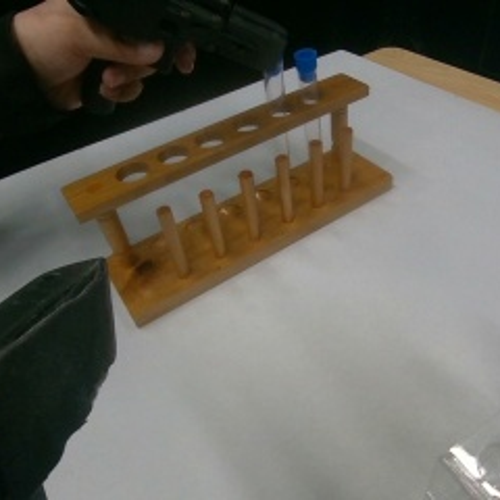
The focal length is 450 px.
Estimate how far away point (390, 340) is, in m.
0.287
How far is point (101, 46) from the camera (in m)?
0.276
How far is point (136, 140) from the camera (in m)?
0.497
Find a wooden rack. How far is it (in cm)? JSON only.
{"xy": [169, 265], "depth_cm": 33.2}
